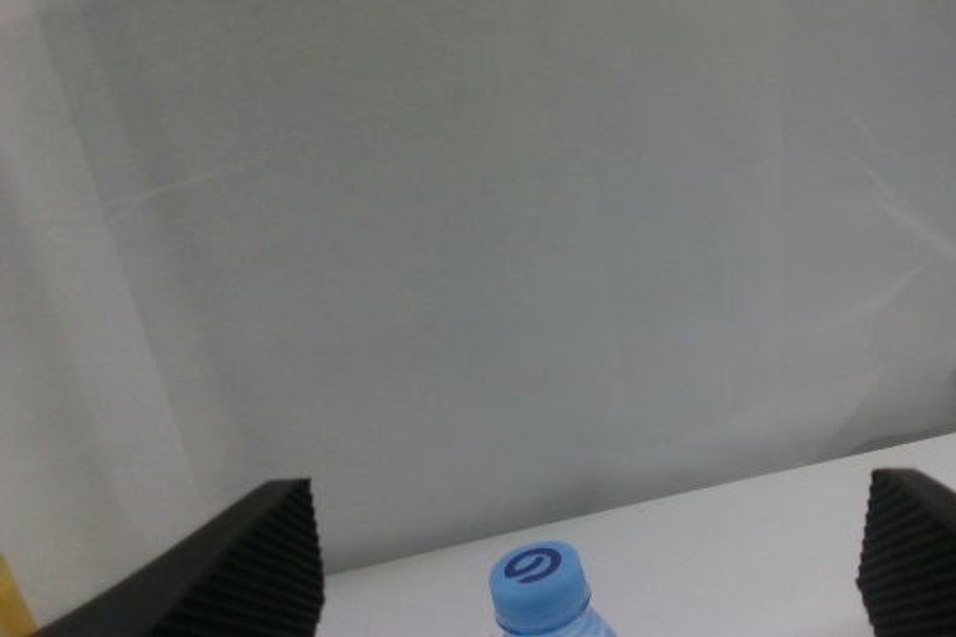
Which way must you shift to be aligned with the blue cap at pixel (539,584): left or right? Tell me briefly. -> The blue cap at pixel (539,584) lies to the gripper's left.
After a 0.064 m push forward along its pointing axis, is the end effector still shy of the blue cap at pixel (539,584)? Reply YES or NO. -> YES
